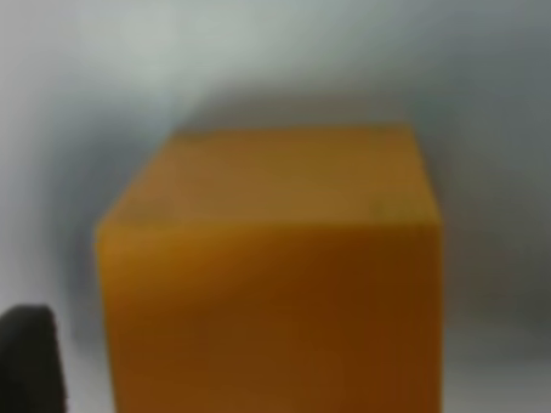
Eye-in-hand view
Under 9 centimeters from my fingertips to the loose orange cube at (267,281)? yes
